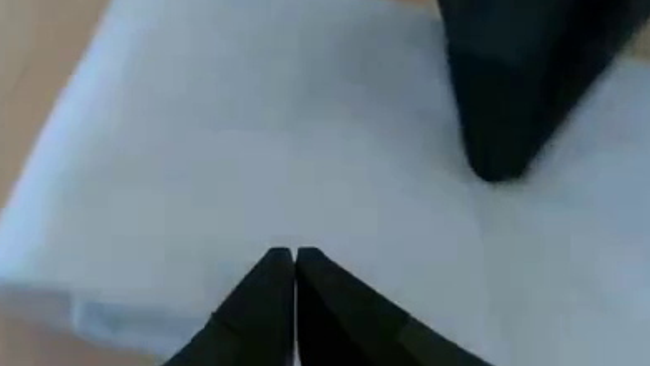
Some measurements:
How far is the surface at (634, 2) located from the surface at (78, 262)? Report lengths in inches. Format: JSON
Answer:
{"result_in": 5.7}
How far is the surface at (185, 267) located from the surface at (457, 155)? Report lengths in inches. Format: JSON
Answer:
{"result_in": 3.3}
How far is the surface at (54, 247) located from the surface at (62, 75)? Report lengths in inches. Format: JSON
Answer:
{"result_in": 2.1}
